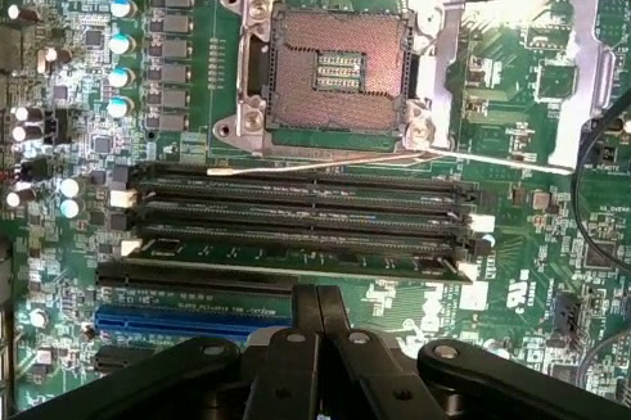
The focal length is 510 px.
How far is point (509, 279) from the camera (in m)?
0.224
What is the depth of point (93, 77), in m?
0.219
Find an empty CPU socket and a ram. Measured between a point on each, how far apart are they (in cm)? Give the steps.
Empty CPU socket: at (336, 70), depth ≈ 21.3 cm
Ram: at (291, 256), depth ≈ 21.4 cm
Difference across the image ≈ 8.1 cm
Depth difference = 21.4 - 21.3 = 0.1 cm
Distance = √(difference across the image² + depth difference²) = √(8.1² + 0.1²) = 8.1 cm
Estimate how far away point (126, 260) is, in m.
0.214
